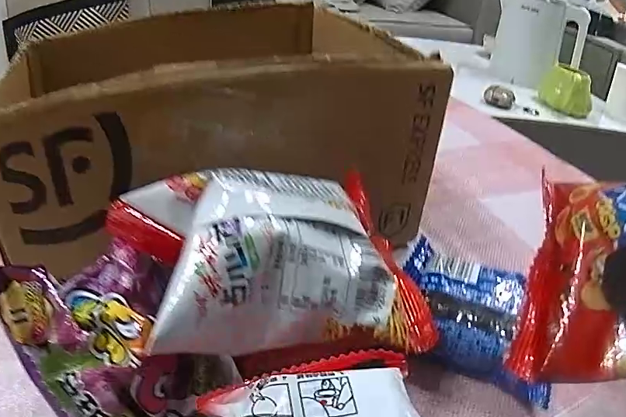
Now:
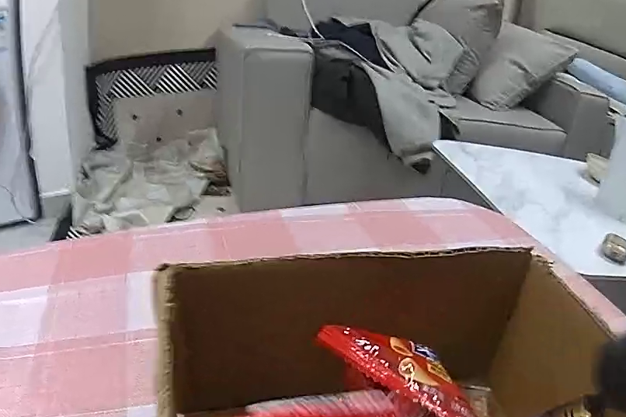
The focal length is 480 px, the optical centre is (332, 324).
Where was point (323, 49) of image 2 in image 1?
out of view
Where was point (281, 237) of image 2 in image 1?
hidden
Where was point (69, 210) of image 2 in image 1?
out of view
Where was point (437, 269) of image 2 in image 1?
[219, 15]
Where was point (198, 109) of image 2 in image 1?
hidden
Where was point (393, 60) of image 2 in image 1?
out of view
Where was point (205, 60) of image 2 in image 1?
out of view
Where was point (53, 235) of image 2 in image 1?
out of view
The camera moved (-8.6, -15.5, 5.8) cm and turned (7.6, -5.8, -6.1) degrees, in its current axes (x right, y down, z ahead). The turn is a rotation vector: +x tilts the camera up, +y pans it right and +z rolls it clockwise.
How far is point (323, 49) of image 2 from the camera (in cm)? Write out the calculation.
Match in image 1: out of view, so can't triangulate
Depth ≈ 145.4 cm
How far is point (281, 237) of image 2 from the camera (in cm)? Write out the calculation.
Match in image 1: hidden, so can't triangulate
Depth ≈ 47.5 cm
